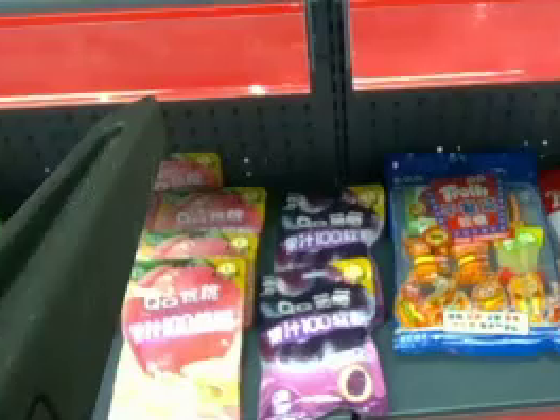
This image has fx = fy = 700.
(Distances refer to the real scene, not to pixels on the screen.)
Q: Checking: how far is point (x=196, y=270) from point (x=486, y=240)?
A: 27.4 cm
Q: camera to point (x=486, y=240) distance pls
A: 64.3 cm
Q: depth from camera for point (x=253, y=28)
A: 28.0 cm
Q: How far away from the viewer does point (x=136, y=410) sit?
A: 61.6 cm
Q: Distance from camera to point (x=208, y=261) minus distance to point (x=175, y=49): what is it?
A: 38.1 cm
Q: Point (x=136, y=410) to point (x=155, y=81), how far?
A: 39.5 cm
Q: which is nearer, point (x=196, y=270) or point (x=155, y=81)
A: point (x=155, y=81)
